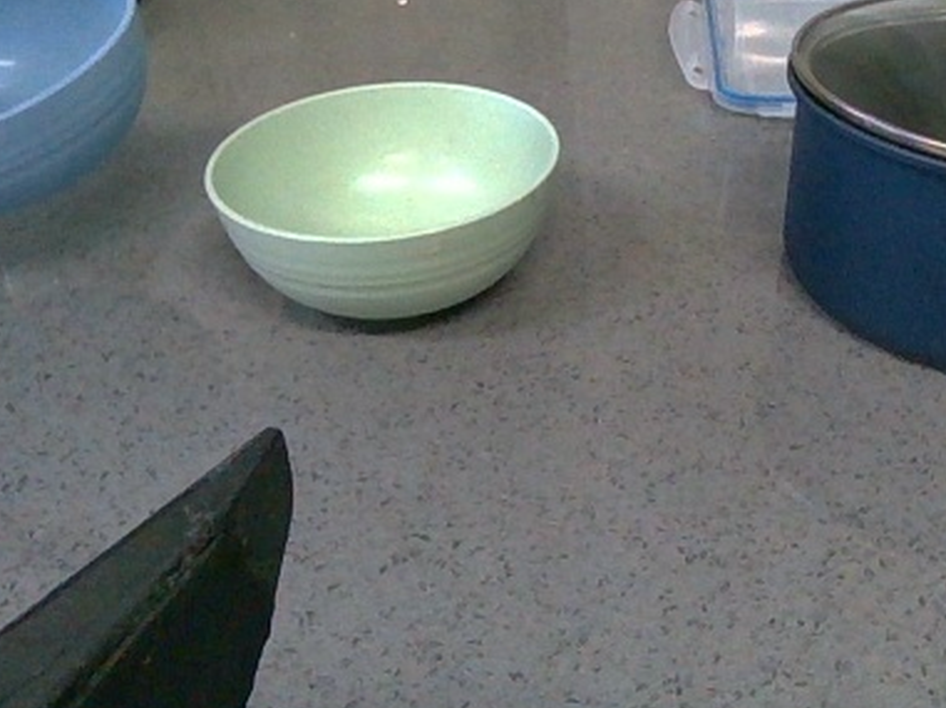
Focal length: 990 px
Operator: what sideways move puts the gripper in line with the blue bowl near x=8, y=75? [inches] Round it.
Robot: From here, 11in left.
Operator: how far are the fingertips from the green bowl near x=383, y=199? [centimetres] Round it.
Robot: The fingertips are 34cm from the green bowl near x=383, y=199.
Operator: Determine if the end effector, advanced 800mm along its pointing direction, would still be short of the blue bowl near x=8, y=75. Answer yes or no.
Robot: No
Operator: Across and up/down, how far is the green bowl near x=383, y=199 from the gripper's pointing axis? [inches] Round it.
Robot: To line the gripper up with the green bowl near x=383, y=199 in its own frame, it should move 4in left and 5in down.
